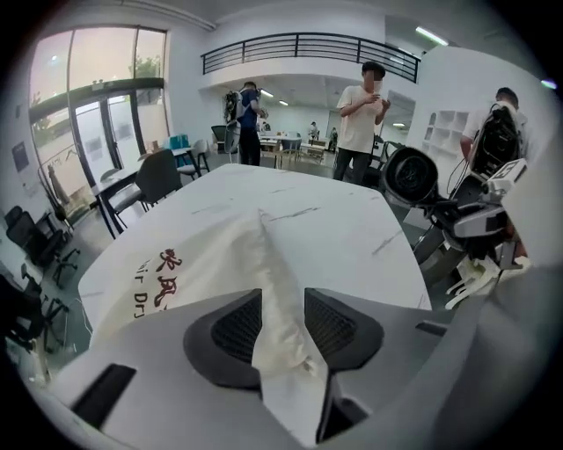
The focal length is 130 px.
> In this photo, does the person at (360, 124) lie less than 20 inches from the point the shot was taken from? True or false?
False
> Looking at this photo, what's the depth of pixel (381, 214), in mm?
348 millimeters
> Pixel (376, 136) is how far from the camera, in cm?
202.9 centimeters
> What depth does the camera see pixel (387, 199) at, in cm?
221.6 centimeters
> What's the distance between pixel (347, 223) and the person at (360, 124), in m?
1.451 meters
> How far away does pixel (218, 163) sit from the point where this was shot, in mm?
3394 millimeters
